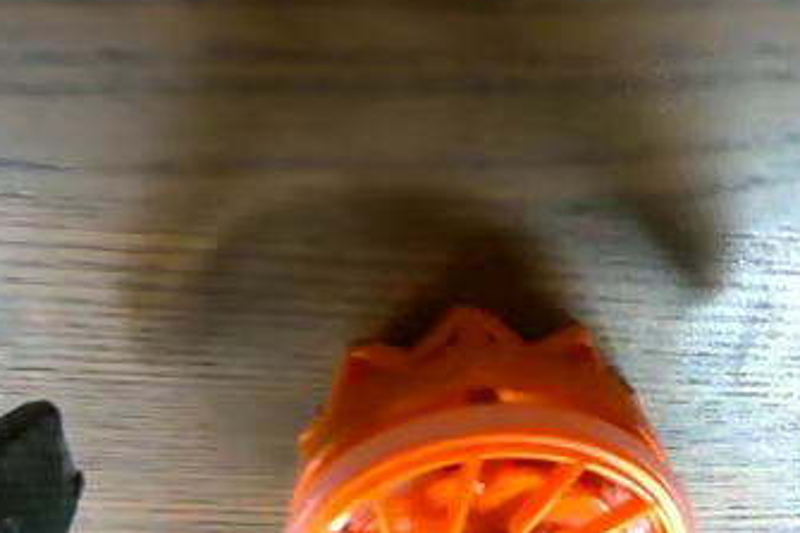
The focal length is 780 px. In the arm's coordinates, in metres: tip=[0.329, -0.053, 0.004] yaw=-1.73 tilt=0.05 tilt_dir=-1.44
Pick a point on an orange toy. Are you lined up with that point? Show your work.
Orange toy: pixel (490, 488)
Where the gripper would land: (443, 441)
Gap right in the image ≈ 0.005 m
Gap up in the image ≈ -0.002 m
Image right, in the arm's axes = (cos(yaw), sin(yaw)) = (cos(-1.73), sin(-1.73)) = (-0.159, -0.987)
Image up, in the arm's axes = (-sin(yaw), cos(yaw)) = (0.987, -0.159)
Move = gap right · image right + gap up · image up = 0.005 · (-0.159, -0.987) + (-0.002) · (0.987, -0.159) = (-0.003, -0.005) m
New position = tip + move = (0.329, -0.053) + (-0.003, -0.005) = (0.326, -0.058) m
Length of the move = √((-0.003)² + (-0.005)²) = 0.006 m
Lined up (within 0.02 m)? 0.006 < 0.02, so yes
